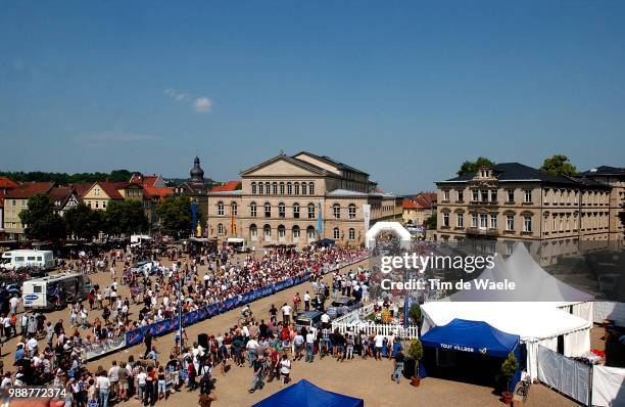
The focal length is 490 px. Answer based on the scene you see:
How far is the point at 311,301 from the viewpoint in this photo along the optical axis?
27.5 metres

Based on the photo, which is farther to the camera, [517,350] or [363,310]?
[363,310]

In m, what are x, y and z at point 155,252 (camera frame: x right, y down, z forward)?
(-15.81, 4.89, 49.28)

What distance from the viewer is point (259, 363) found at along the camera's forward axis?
1602cm

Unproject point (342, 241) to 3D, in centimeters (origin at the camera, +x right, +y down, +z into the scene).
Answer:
(382, 485, 6191)

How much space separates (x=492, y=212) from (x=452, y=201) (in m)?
4.59

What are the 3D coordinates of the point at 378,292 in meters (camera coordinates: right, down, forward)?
(3.83, 5.20, 28.44)

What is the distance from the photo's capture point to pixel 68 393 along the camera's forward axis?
13.0 m

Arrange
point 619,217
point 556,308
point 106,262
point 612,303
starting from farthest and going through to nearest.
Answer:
point 619,217 → point 106,262 → point 612,303 → point 556,308

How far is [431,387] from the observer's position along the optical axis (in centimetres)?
1556

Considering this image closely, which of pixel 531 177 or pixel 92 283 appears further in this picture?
pixel 531 177

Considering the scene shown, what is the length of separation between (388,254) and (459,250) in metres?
8.33

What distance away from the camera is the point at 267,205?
6631cm

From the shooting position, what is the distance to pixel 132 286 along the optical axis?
30.0m

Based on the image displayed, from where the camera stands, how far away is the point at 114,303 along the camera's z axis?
2703cm

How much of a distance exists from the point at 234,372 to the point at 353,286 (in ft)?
44.3

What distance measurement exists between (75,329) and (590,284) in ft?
84.9

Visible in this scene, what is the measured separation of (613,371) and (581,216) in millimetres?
44409

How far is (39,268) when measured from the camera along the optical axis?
39281 millimetres

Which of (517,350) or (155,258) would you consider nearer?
(517,350)

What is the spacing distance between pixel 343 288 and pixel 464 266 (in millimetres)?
10013

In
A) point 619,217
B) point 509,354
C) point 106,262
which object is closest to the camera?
point 509,354

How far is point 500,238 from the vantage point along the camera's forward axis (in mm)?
48469
